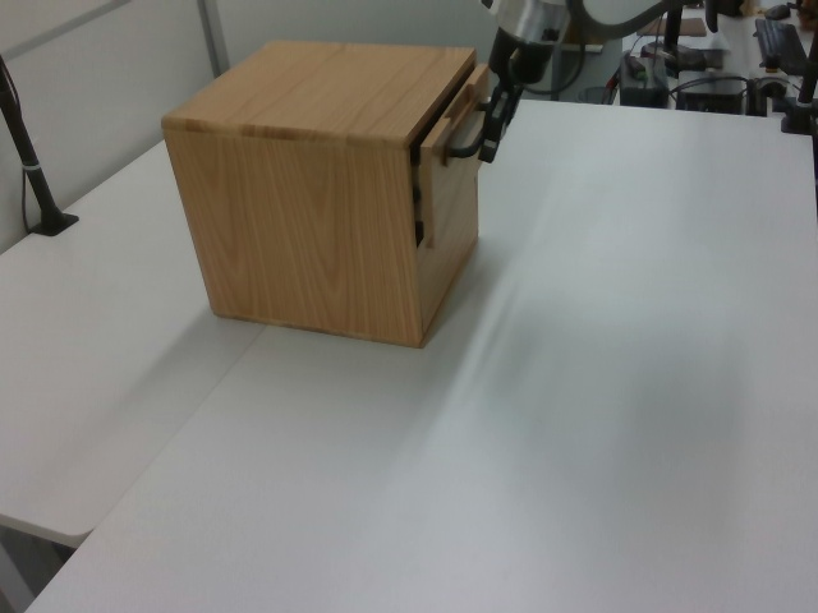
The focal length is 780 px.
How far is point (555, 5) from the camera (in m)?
0.913
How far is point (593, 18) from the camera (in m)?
0.822
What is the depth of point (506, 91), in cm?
98.8
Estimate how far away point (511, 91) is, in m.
0.985
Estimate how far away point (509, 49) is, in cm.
95.9
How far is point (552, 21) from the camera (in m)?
0.926
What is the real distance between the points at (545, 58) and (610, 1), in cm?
17.0
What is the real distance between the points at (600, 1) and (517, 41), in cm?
17.8
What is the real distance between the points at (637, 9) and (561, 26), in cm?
14.8
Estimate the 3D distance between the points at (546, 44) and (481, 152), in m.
0.170
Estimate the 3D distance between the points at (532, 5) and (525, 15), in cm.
1.4
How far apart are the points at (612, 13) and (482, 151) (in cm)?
29.6
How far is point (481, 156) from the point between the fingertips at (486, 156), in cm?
1.0
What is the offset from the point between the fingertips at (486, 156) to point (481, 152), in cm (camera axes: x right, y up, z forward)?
-0.9, 0.2, -1.7
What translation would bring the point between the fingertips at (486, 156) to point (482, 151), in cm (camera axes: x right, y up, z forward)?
-0.7, 0.3, -1.8
